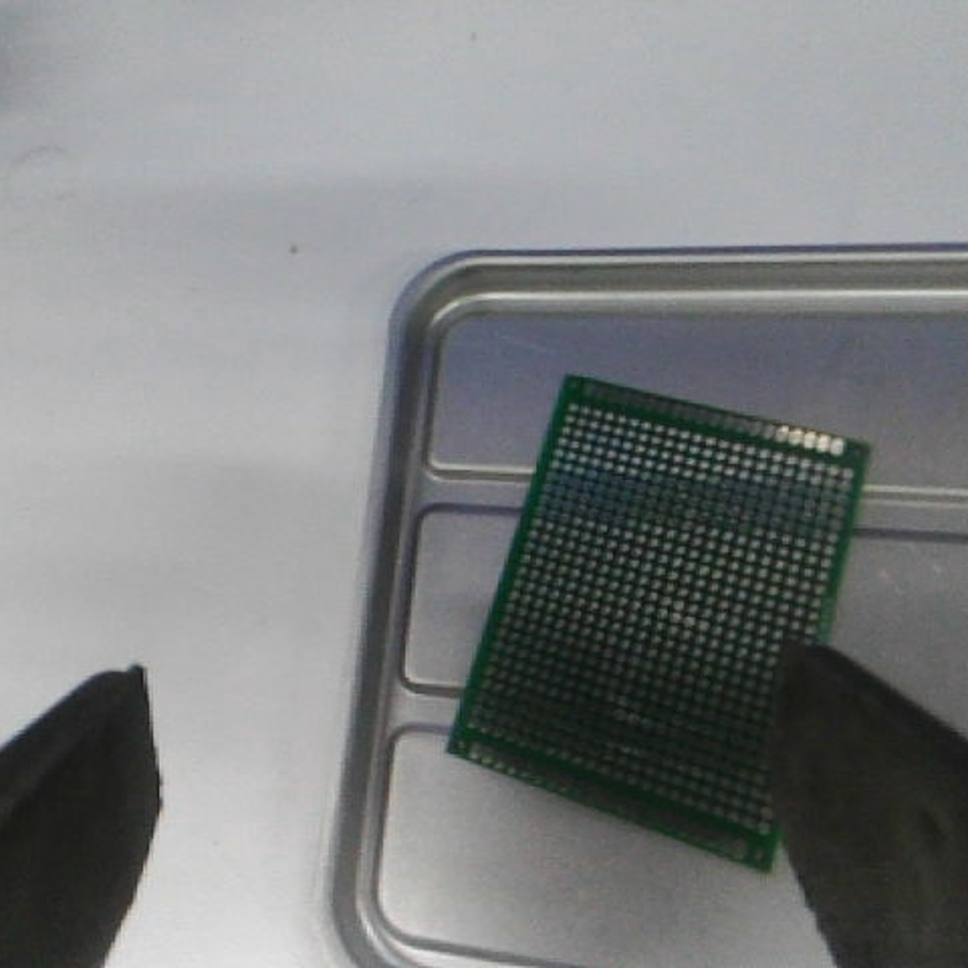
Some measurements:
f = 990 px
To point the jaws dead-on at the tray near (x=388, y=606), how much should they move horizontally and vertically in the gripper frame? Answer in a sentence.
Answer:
It's 1.5 centimeters to the left and 2.9 centimeters down in the gripper's frame.
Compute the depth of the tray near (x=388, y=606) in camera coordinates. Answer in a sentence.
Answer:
Measured from the camera, the tray near (x=388, y=606) is 20.4 centimeters away.
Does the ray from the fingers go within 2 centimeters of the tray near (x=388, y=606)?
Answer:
no
